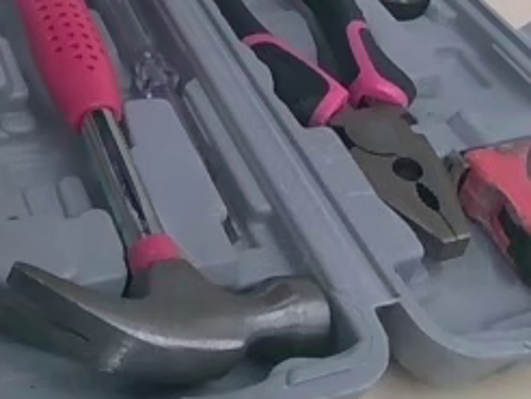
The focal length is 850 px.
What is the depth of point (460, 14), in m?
0.338
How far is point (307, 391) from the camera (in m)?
0.180
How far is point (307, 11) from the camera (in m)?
0.304
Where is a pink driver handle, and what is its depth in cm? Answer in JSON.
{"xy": [78, 76], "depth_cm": 23.6}
